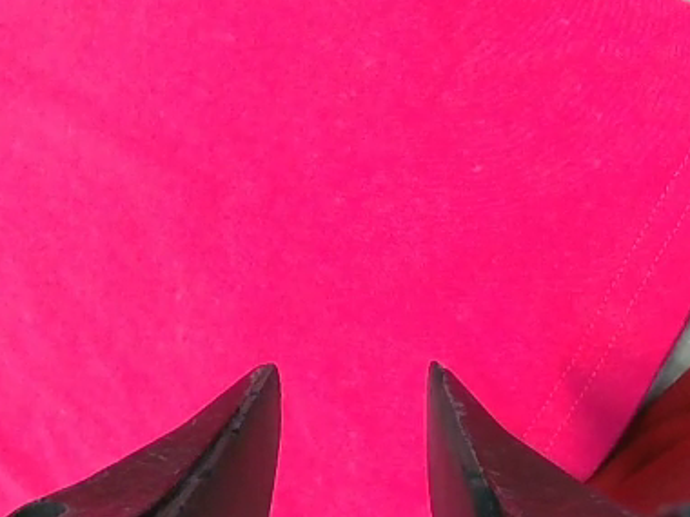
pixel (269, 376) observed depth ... 14.0 centimetres.
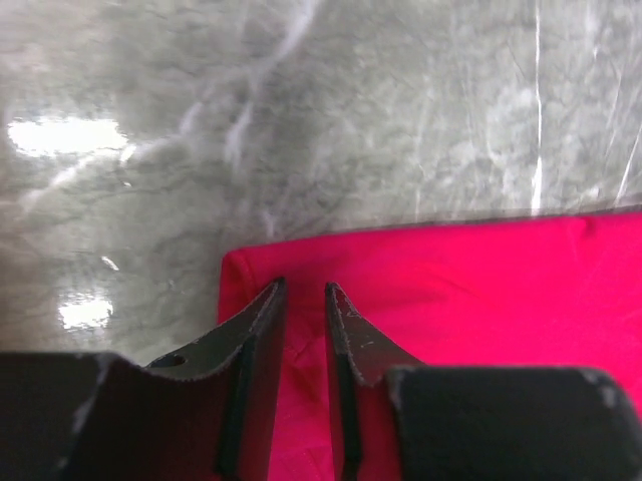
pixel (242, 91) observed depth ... 13.0 centimetres.
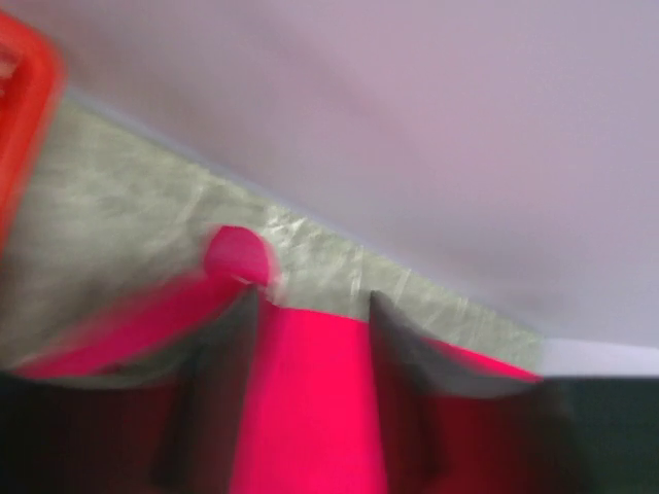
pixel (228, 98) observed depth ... 23.7 centimetres.
